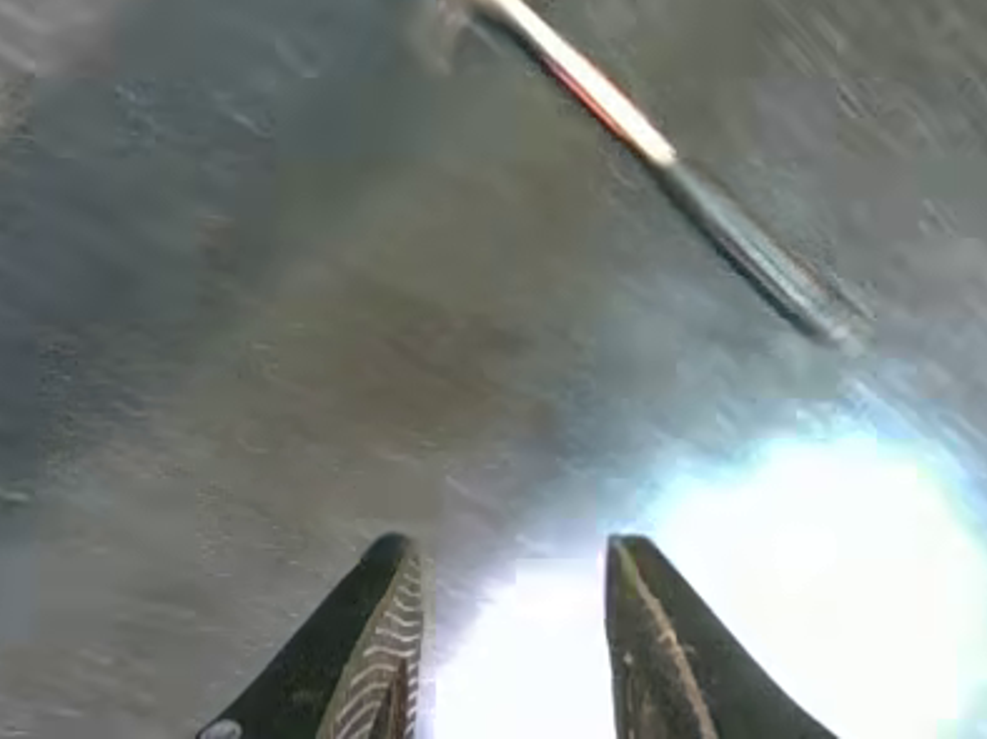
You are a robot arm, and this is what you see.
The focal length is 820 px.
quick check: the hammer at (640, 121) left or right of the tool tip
Confirmed: right.
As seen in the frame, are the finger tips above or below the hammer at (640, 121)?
In the frame, the finger tips are below the hammer at (640, 121).
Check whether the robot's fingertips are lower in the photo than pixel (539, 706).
No.
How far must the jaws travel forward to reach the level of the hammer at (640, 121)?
213 mm forward.
